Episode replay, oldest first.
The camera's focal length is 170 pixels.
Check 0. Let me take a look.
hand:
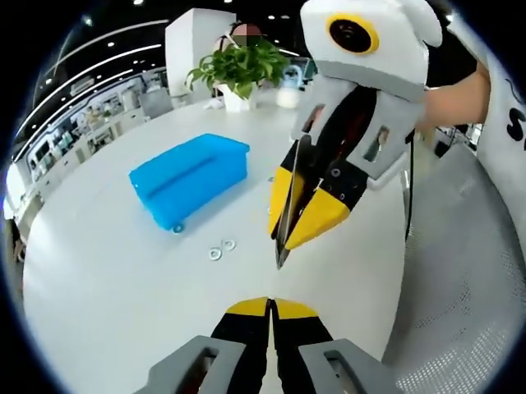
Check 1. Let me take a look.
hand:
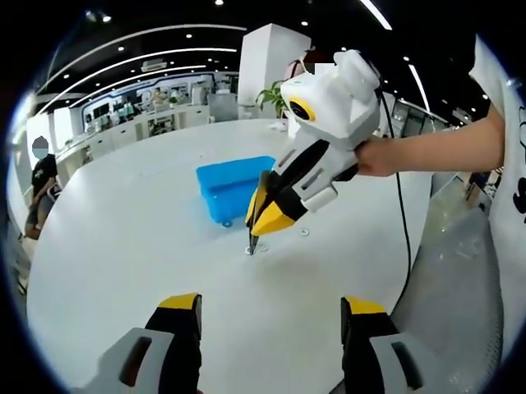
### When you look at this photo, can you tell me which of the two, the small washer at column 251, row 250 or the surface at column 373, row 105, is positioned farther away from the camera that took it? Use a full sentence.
Between the small washer at column 251, row 250 and the surface at column 373, row 105, the greater distance from the camera belongs to the small washer at column 251, row 250.

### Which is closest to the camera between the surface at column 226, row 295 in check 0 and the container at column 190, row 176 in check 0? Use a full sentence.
Between the container at column 190, row 176 in check 0 and the surface at column 226, row 295 in check 0, the nearer to the camera turns out to be the surface at column 226, row 295 in check 0.

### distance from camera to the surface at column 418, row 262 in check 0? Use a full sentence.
Judging by eye, the surface at column 418, row 262 in check 0 is 17.4 centimeters from the camera.

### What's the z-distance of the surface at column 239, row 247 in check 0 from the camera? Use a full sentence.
The z-distance from the camera to the surface at column 239, row 247 in check 0 is 18.9 centimeters.

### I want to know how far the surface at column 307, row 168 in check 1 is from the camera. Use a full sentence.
The camera is separated from the surface at column 307, row 168 in check 1 by 17.0 centimeters.

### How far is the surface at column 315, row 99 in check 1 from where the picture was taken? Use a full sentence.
Judging by eye, the surface at column 315, row 99 in check 1 is 10.2 centimeters from the camera.

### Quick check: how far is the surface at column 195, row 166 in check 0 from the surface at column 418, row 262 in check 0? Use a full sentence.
A straight line from the surface at column 195, row 166 in check 0 to the surface at column 418, row 262 in check 0 would be 40.8 centimeters long.

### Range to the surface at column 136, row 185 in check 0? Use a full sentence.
The scene depth at the surface at column 136, row 185 in check 0 is 21.5 centimeters.

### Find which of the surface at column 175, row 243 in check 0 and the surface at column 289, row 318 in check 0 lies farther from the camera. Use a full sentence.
Of the surface at column 175, row 243 in check 0 and the surface at column 289, row 318 in check 0, the more distant from the viewpoint is the surface at column 175, row 243 in check 0.

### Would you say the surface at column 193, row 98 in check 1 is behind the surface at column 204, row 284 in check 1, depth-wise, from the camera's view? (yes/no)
Yes

